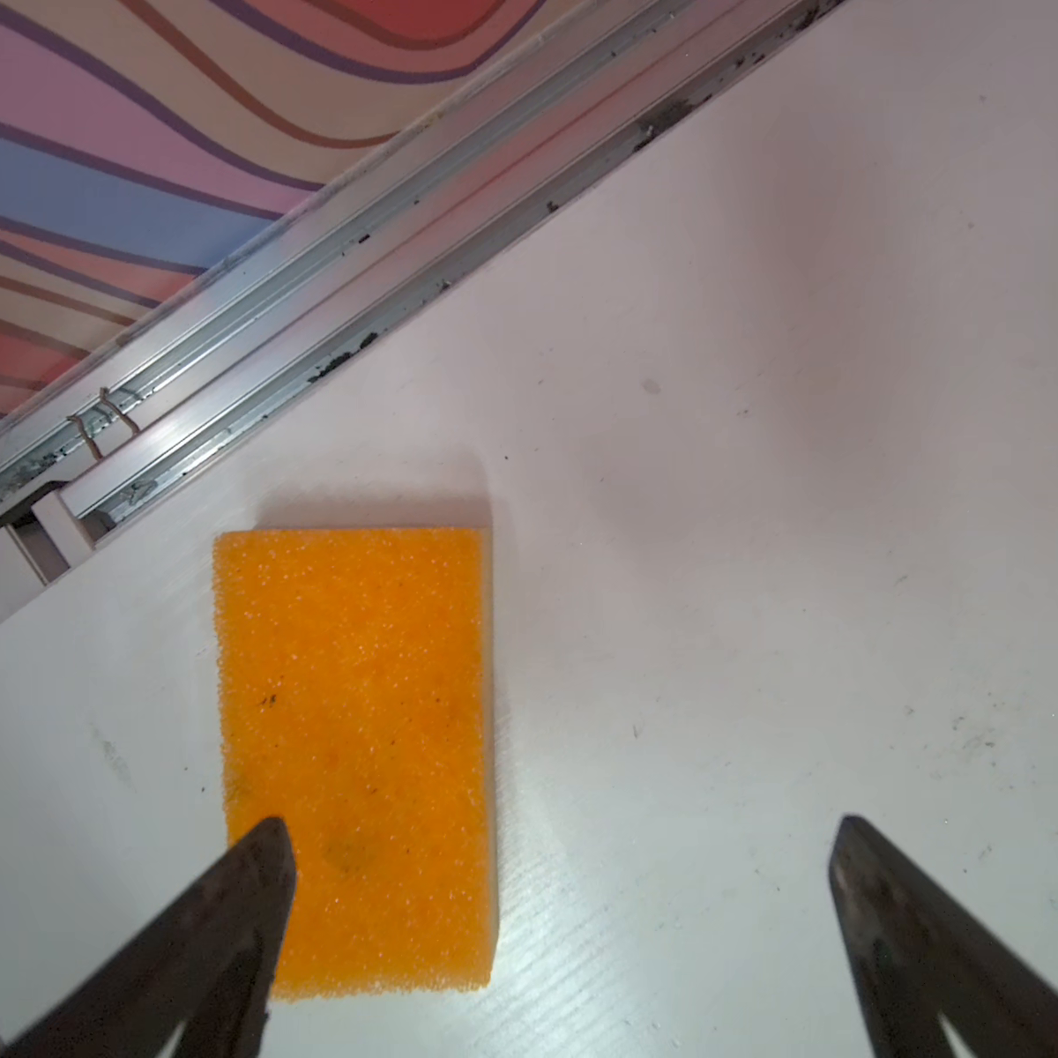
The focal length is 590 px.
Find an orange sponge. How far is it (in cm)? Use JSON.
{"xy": [359, 761], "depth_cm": 15.5}
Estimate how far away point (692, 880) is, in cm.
17.9
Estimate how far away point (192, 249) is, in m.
0.199
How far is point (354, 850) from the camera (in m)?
0.155
